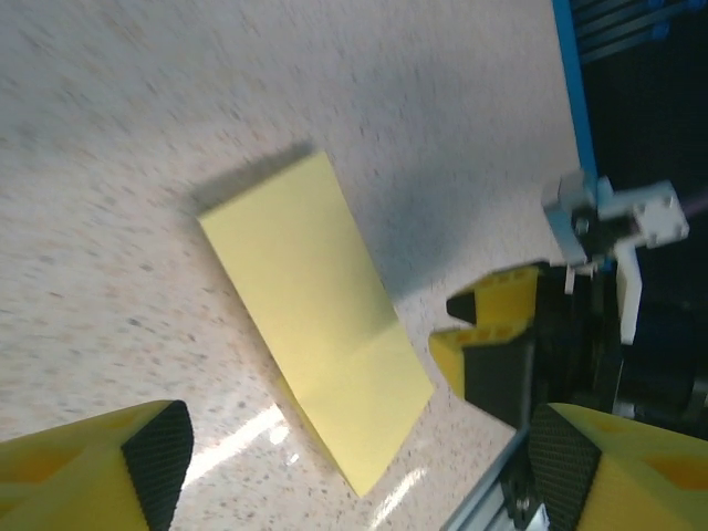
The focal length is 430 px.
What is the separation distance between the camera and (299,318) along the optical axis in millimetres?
252

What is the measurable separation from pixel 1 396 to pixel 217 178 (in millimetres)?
135

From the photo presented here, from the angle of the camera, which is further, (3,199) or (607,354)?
(607,354)

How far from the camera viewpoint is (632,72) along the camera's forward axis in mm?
578

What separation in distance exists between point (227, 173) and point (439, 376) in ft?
0.769

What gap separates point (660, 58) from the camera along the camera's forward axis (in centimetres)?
55.2

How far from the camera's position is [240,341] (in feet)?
0.786

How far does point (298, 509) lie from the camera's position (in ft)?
0.854

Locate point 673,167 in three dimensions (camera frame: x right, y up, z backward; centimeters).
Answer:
(43.6, 13.3, -58.1)

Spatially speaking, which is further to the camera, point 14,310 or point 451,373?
point 451,373

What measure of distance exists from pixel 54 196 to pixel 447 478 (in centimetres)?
34.2

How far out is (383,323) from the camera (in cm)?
29.9

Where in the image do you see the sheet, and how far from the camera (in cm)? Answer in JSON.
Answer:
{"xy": [315, 310], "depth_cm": 26.1}

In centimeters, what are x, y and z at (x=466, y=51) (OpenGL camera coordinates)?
(10.6, 20.1, -40.3)

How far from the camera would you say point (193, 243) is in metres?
0.223

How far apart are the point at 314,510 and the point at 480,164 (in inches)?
12.74

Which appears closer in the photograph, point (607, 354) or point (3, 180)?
point (3, 180)

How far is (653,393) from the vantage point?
21.6cm
